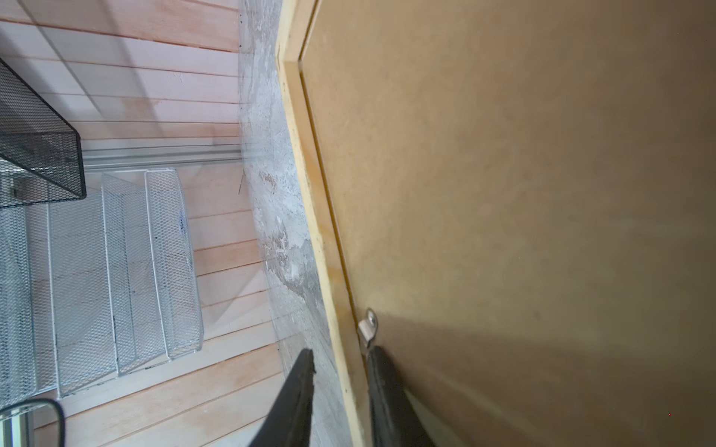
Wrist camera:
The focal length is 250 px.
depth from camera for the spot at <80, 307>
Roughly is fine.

45 cm

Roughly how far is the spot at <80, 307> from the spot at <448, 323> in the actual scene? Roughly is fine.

65 cm

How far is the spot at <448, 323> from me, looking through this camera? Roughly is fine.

6 cm

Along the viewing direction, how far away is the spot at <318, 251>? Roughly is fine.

11 cm

